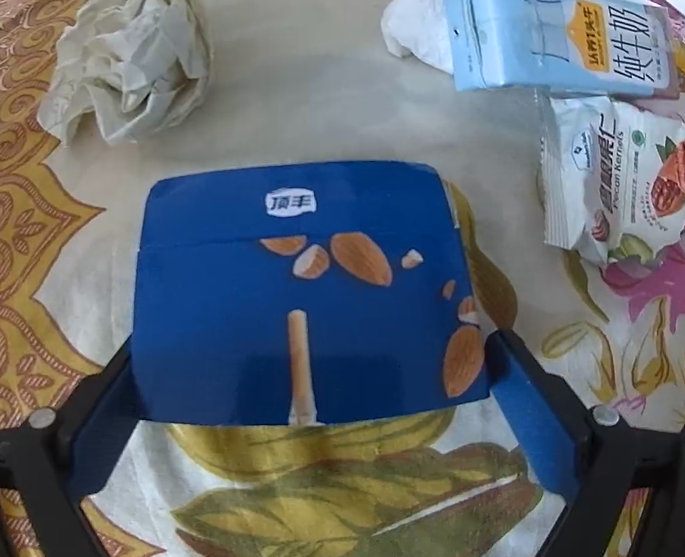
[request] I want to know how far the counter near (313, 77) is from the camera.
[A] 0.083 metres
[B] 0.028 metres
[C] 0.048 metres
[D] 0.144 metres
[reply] D
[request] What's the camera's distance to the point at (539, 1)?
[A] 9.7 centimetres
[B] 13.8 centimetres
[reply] A
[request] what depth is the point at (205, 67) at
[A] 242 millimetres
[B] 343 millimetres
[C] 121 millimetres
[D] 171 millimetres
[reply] C
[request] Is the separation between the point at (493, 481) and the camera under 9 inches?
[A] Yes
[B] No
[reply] A
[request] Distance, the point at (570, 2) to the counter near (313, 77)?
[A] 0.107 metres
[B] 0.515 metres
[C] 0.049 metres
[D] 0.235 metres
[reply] A
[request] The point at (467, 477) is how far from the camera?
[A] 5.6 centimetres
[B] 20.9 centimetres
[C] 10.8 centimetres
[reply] C
